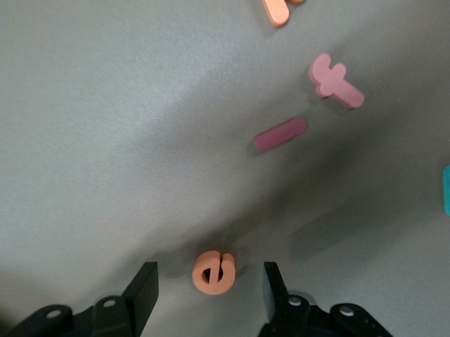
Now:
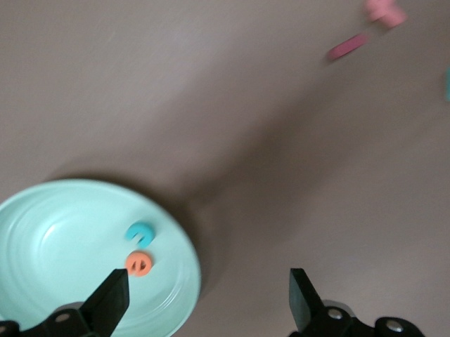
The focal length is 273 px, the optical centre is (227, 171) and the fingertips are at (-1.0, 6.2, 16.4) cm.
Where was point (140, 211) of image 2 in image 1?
out of view
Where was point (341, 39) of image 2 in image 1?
[272, 121]
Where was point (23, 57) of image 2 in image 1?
out of view
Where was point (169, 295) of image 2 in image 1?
out of view
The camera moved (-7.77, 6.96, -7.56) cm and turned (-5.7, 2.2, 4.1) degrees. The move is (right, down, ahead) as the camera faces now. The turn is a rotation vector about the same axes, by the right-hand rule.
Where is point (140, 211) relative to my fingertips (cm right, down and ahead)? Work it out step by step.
Same point in image 1: out of view, so can't triangulate
Depth by eye ≈ 25.0 cm
Right of the camera = (x − centre x) × depth / focal length = (140 − 227) × 25.0 / 273 = -8.0 cm
Down from the camera = (y − centre y) × depth / focal length = (211 − 171) × 25.0 / 273 = 3.7 cm
Offset = (right, down, depth) − fingertips = (-8.0, 3.7, 25.0) − (-1.0, 6.2, 16.4) = (-7.0, -2.5, 8.6) cm
Would the fingertips close on that exact spot? no
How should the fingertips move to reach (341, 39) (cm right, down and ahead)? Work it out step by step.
Same point in image 1: (272, 121)
Lens distortion: small
Without the rotation = (272, 121) rotated by (5.7, -2.2, -4.1) degrees = (258, 90)
Shift in x = 258 − 341 = -83 px
Pixels from centre = 258 − 227 = 31 px
Depth = (focal length × move right − pixels from centre × move ahead) / shift = (273 × (-7.77) − 31 × (-7.56)) / (-83) = (-2121.21 − (-234.36)) / (-83) = -1886.85 / (-83) = 22.7 cm
Right of the camera ≈ 9.7 cm
Down from the camera ≈ -11.2 cm
Offset = (right, down, depth) − fingertips = (9.7, -11.2, 22.7) − (-1.0, 6.2, 16.4) = (10.7, -17.4, 6.3) cm
Would the fingertips close on that exact spot? no
